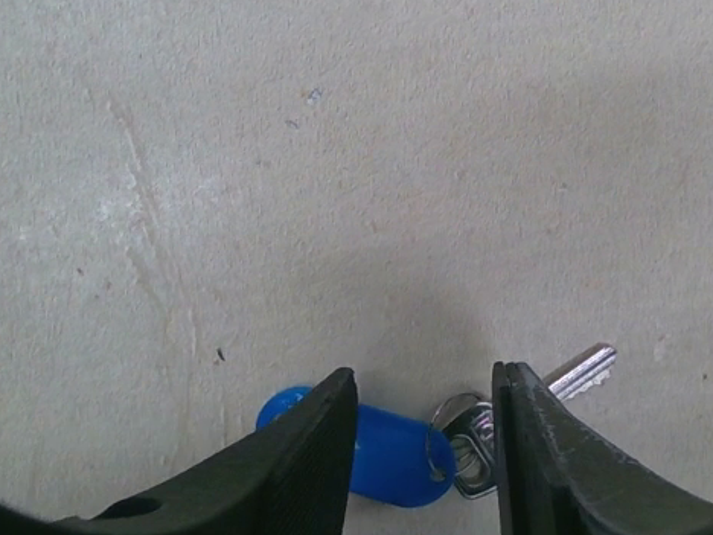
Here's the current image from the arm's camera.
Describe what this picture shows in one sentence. Two black gripper fingers are positioned over a metal key on a ring with a blue fob, lying on a pale, slightly marked surface.
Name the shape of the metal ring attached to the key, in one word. Round
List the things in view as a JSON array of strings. ["key", "key ring", "blue key fob", "gripper fingers", "pale surface"]
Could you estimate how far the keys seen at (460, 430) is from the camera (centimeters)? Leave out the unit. 15.9
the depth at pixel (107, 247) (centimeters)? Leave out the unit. 15.8
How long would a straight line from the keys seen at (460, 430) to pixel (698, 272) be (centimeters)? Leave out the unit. 7.4
